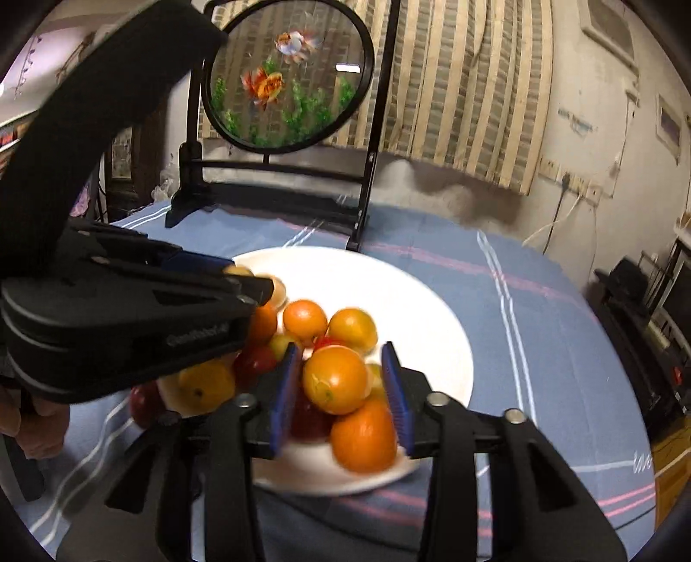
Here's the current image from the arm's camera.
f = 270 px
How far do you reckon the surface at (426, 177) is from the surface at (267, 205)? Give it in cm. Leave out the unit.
72.0
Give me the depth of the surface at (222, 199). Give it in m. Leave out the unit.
0.438
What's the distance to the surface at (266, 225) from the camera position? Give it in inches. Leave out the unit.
16.6
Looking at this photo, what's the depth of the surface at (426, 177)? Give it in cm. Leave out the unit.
91.9
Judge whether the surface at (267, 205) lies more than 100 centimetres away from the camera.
Nope
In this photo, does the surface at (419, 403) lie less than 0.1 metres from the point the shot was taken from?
Yep
